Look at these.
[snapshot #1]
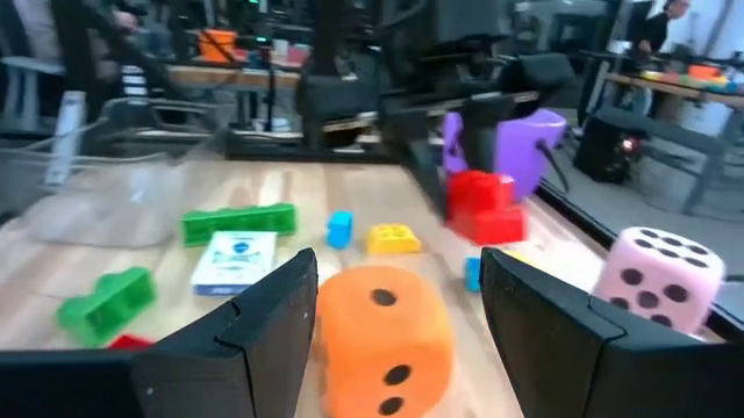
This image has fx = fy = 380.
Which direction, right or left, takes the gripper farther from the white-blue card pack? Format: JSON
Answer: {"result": "right"}
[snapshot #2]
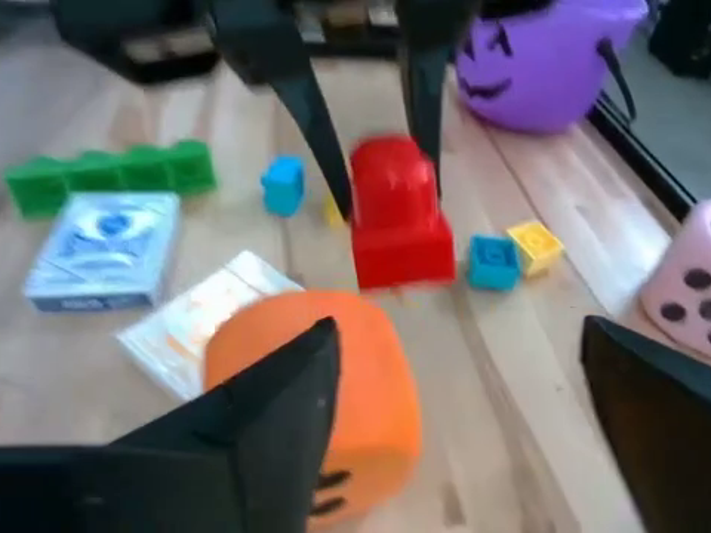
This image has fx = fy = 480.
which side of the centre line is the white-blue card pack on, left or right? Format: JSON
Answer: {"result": "left"}
